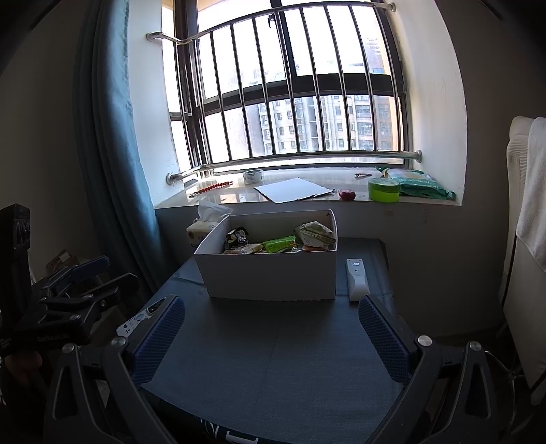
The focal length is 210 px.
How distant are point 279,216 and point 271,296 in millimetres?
224

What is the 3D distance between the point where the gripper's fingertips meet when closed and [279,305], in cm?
31.1

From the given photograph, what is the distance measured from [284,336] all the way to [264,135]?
37.25 inches

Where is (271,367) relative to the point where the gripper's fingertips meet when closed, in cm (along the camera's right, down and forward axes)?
(0.3, 17.4, 16.3)

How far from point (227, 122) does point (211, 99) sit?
0.656 ft

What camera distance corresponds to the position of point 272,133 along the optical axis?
957mm

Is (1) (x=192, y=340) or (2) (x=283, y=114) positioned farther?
(2) (x=283, y=114)

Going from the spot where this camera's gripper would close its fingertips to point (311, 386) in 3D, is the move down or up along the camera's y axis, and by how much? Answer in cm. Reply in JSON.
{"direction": "down", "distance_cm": 18.8}

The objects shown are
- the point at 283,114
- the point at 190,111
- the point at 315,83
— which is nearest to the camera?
the point at 315,83

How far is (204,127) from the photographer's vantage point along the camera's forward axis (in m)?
1.04

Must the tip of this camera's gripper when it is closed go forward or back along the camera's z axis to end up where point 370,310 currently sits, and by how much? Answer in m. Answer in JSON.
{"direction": "back", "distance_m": 0.036}

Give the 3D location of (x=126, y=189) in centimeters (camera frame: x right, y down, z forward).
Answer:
(-53.1, -17.6, 63.5)

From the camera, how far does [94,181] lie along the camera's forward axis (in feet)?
1.96

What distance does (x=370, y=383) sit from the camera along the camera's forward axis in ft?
0.76

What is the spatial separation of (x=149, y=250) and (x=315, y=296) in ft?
2.24

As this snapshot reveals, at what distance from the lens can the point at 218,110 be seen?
1.00 meters

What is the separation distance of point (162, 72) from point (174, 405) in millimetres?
1328

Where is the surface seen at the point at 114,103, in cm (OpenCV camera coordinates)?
(-56.8, -48.9, 49.4)

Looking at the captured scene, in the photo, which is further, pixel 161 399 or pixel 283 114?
pixel 283 114

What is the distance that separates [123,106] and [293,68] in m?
0.80

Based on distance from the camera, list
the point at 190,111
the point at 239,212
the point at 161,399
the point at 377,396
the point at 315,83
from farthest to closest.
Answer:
the point at 190,111
the point at 315,83
the point at 239,212
the point at 161,399
the point at 377,396

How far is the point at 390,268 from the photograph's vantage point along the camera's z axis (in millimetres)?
630

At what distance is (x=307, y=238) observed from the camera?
398mm

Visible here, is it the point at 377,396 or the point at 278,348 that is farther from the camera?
the point at 278,348

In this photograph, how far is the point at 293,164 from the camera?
1114 mm

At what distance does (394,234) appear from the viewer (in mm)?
573

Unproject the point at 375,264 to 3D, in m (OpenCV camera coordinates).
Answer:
(0.270, 0.072, 0.482)
